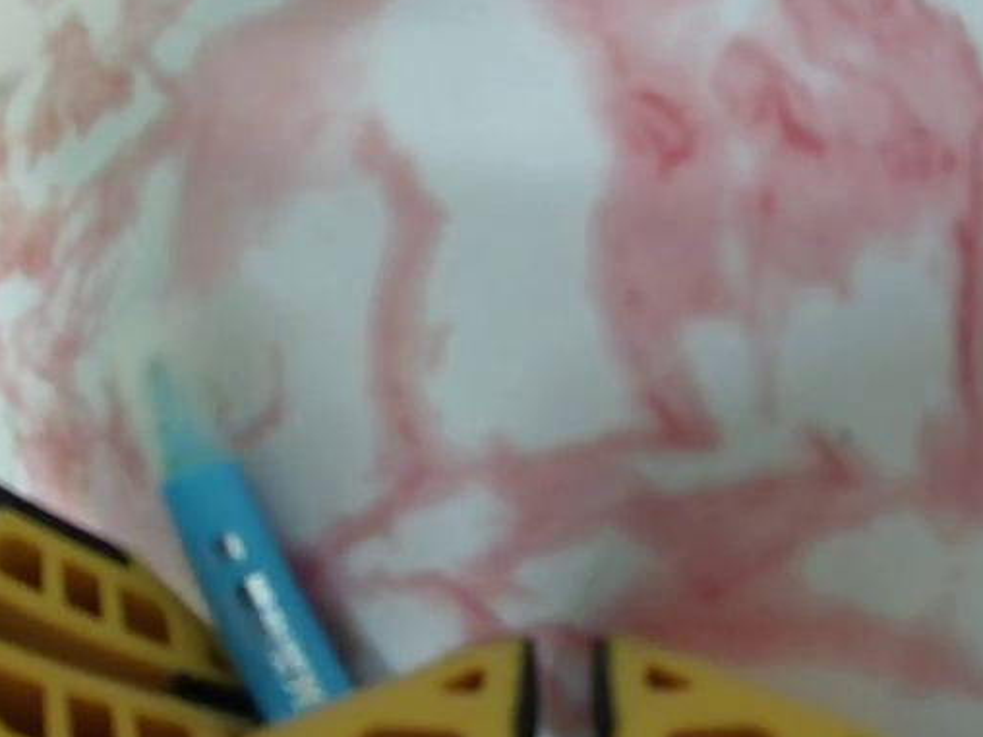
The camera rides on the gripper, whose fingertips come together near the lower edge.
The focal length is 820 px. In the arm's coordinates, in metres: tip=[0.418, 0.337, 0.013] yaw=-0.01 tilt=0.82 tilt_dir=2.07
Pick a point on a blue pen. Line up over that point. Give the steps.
Blue pen: pixel (260, 594)
Spot straight below the gripper: (609, 671)
Gap right in the image ≈ -0.051 m
Gap up in the image ≈ 0.005 m
Image right, in the arm's axes = (cos(yaw), sin(yaw)) = (cos(-0.01), sin(-0.01)) = (1.000, -0.010)
Image up, in the arm's axes = (-sin(yaw), cos(yaw)) = (0.010, 1.000)
Move = gap right × image right + gap up × image up = -0.051 × (1.000, -0.010) + 0.005 × (0.010, 1.000) = (-0.051, 0.006) m
New position = tip + move = (0.418, 0.337) + (-0.051, 0.006) = (0.367, 0.343) m
Distance to move = √((-0.051)² + 0.006²) = 0.051 m
Lined up before moving (within 0.02 m)? 0.051 ≥ 0.02, so no
